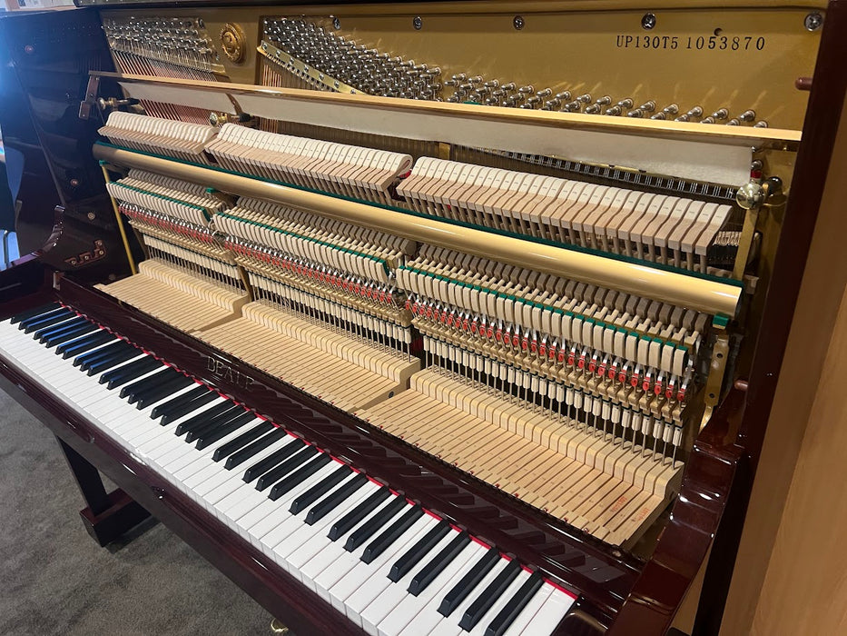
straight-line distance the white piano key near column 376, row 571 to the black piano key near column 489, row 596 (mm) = 106
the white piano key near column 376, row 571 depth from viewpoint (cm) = 71.9
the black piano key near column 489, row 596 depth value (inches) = 26.7
